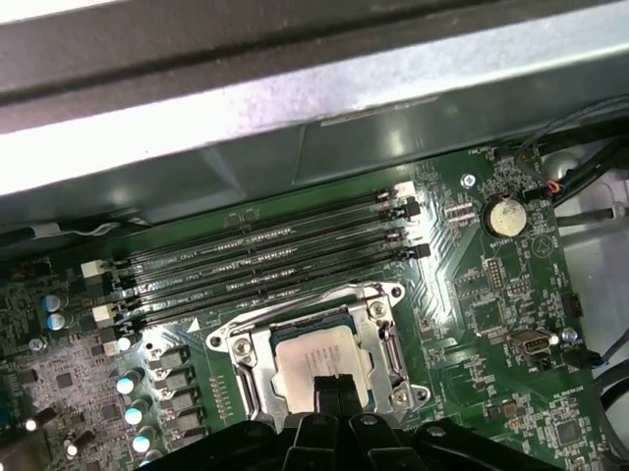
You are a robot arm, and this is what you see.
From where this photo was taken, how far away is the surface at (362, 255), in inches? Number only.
7.8

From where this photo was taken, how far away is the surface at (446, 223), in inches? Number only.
8.0

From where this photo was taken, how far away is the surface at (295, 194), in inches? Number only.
7.7

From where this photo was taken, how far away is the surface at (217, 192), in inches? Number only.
6.2

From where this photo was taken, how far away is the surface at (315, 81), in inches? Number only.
1.9

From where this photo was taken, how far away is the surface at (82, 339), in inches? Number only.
7.4

